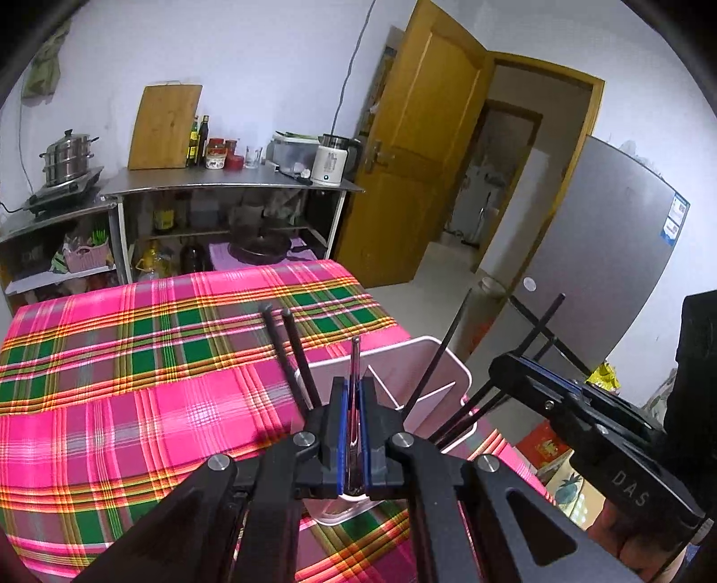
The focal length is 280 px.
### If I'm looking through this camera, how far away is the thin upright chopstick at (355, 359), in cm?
13.8 centimeters

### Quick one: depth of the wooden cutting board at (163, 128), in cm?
83.2 centimeters

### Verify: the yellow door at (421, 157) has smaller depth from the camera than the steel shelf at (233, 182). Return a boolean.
false

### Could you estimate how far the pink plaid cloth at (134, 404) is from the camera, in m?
0.232 meters

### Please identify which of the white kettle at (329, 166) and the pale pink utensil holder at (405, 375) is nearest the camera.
the pale pink utensil holder

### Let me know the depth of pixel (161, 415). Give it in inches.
9.4 inches

